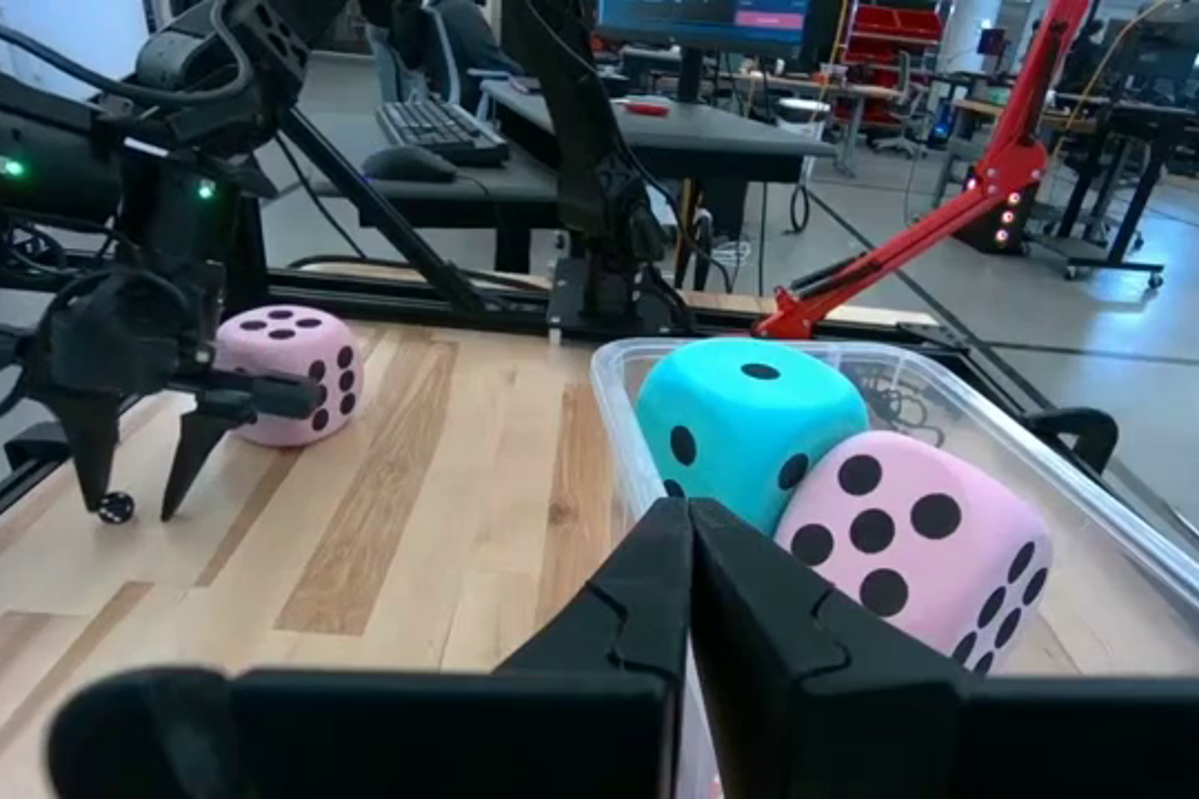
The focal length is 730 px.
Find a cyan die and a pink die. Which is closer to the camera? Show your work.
Cyan die: pixel (747, 407), depth ≈ 29.1 cm
Pink die: pixel (907, 524), depth ≈ 25.9 cm
Compare the depths: 25.9 < 29.1
Answer: pink die
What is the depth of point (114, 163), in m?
0.369
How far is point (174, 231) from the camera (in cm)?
39.4
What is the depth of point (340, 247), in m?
0.895
